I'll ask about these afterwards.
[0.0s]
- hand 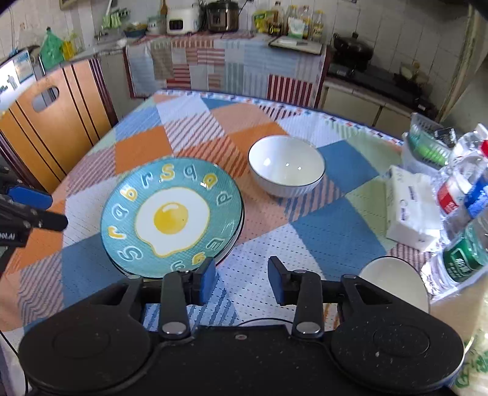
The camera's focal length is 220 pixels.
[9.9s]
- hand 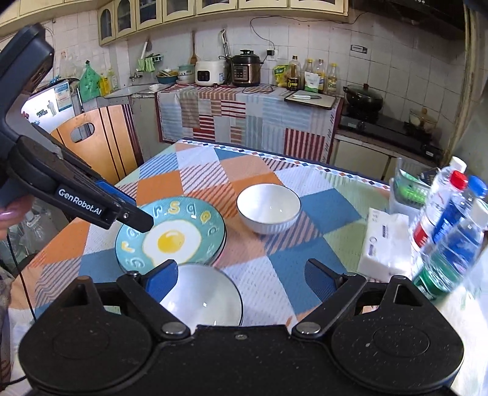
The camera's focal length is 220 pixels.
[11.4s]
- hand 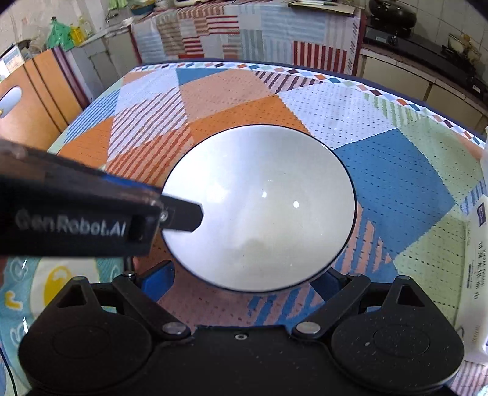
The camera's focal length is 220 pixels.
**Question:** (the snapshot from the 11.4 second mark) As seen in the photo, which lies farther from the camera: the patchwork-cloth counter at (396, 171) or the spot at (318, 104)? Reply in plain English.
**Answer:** Farther: the spot at (318, 104)

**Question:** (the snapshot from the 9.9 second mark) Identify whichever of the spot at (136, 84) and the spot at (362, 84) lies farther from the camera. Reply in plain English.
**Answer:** It would be the spot at (136, 84).

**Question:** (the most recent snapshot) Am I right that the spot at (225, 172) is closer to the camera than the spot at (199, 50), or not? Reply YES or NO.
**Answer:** YES

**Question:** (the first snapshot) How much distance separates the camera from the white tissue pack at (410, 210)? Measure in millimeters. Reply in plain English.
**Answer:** It's about 287 millimetres away.

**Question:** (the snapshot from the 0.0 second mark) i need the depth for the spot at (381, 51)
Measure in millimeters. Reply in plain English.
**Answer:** It's 1019 millimetres away.

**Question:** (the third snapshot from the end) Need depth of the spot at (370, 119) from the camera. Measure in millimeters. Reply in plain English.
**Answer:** About 1093 millimetres.

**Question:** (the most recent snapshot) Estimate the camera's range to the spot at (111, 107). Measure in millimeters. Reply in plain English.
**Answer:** Approximately 343 millimetres.

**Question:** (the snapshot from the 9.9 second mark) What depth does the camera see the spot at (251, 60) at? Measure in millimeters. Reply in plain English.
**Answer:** It's about 1350 millimetres away.

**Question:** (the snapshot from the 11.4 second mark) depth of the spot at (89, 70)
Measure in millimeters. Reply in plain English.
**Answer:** I'd estimate 1510 millimetres.

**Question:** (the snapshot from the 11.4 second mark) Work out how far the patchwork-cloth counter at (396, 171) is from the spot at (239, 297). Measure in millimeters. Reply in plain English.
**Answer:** ~199 millimetres

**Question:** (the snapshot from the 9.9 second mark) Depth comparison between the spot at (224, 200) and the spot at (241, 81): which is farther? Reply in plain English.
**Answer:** The spot at (241, 81) is deeper.

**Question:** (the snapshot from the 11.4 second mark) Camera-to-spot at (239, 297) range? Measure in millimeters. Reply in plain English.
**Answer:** About 158 millimetres from the camera.

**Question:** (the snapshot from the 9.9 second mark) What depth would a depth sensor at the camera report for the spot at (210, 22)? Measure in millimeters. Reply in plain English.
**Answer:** Its depth is about 1390 millimetres.

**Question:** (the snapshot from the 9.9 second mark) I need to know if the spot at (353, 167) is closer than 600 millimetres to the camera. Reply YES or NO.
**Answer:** NO

